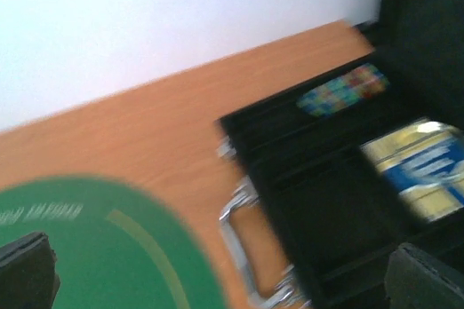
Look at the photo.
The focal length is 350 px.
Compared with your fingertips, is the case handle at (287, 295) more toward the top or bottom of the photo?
Bottom.
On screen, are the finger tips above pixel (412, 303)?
Yes.
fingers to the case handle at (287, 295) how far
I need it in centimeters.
20.0 cm.
